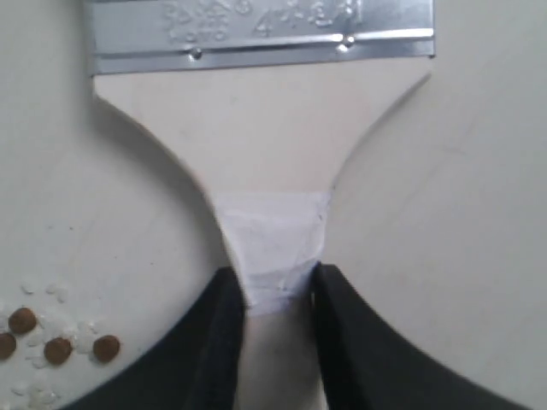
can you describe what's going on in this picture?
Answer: a dark two-fingered gripper is closed around the handle of a wide, pale brush with a shiny metal band at the top. it's over a plain whitish surface. a few small brown round bits and some clear droplet-like spots are in the lower left.
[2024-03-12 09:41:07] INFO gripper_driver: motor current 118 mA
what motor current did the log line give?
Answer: 118 mA
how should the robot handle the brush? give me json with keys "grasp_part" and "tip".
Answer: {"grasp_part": "narrow part of the handle", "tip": "keep a firm grip from both sides so it doesn't twist"}
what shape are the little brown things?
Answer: small and round
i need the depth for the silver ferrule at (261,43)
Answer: 11.5 centimeters.
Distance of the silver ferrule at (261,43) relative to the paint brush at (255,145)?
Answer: 2.8 centimeters.
